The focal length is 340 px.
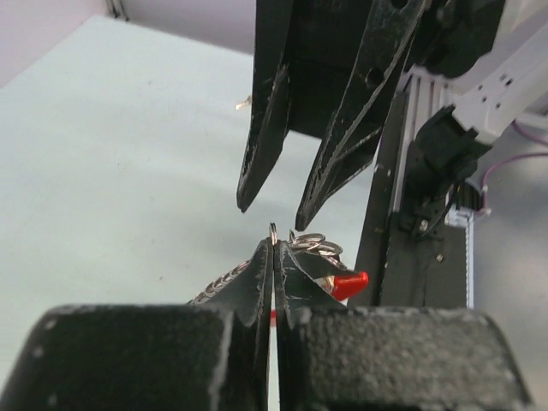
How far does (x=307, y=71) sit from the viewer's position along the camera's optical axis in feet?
0.640

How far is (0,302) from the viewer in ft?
1.353

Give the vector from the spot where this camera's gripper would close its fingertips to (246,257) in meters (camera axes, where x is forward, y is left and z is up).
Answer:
(0.323, 0.042, -0.052)

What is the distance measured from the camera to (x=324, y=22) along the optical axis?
0.571 feet

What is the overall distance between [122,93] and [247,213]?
1.179 ft

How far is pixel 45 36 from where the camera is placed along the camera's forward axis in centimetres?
67.6

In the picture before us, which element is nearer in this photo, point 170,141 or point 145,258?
point 145,258

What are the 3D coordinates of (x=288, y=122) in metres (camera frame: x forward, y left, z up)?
(0.216, -0.007, 0.055)

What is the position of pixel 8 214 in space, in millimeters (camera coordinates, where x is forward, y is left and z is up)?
(478, 388, -9)

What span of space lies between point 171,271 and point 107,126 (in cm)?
30.8

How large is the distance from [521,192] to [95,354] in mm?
706

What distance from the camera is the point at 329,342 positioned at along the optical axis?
3.3 cm

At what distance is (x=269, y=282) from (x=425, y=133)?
1.457 ft

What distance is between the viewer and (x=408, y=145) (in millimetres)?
619

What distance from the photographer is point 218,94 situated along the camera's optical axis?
654mm

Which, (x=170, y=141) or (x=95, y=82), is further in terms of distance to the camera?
(x=95, y=82)

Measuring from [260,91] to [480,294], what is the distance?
0.456 metres

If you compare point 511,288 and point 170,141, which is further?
point 170,141

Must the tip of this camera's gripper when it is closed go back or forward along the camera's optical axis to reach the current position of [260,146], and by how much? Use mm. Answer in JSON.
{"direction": "forward", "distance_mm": 25}

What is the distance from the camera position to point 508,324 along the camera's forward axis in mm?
446

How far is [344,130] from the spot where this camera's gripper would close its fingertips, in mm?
66

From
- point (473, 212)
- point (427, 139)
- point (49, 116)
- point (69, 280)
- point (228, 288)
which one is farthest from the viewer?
point (49, 116)

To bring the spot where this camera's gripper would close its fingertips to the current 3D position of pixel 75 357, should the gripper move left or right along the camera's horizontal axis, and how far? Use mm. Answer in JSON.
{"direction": "left", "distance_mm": 17}

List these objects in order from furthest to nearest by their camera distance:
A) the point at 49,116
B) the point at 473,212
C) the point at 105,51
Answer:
the point at 105,51 → the point at 49,116 → the point at 473,212

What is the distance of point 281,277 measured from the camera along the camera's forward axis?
102 mm

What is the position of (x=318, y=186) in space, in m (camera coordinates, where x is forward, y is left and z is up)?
(0.164, -0.020, 0.011)

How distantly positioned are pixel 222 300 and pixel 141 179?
49.5 centimetres
